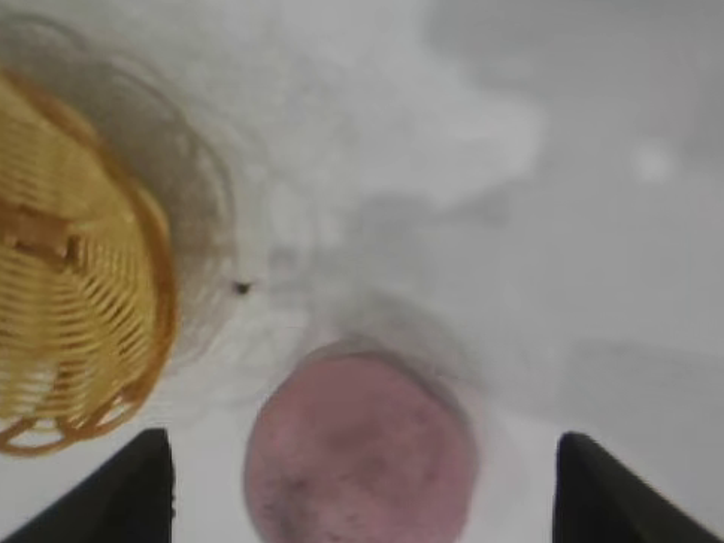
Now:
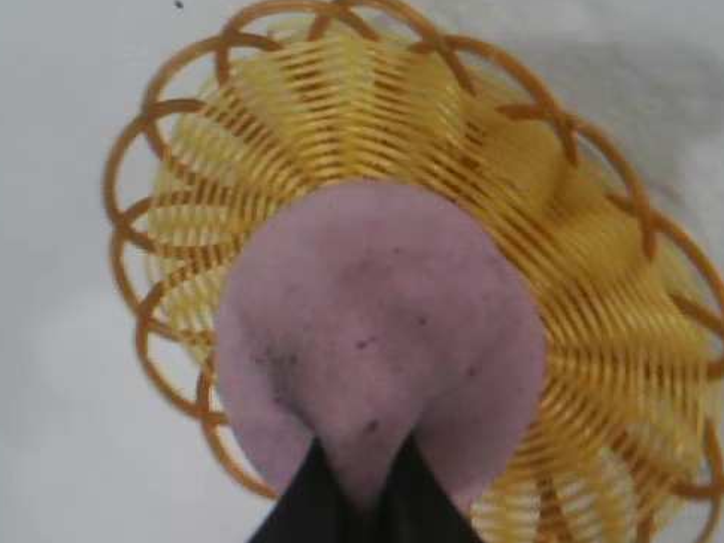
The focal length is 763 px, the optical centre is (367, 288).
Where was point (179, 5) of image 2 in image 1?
out of view
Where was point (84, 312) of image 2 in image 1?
out of view
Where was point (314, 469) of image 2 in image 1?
on the gripper
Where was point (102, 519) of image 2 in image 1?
out of view
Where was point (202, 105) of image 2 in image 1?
out of view
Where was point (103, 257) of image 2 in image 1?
out of view
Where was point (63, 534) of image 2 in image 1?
out of view
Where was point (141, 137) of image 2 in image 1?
out of view
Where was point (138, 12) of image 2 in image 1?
out of view
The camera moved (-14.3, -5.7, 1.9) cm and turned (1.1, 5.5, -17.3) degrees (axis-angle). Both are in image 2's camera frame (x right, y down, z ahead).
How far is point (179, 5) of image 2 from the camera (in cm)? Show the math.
In image 1: out of view, so can't triangulate
Depth by eye ≈ 22.6 cm
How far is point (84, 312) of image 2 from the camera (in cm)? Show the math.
In image 1: out of view, so can't triangulate
Depth by eye ≈ 25.0 cm
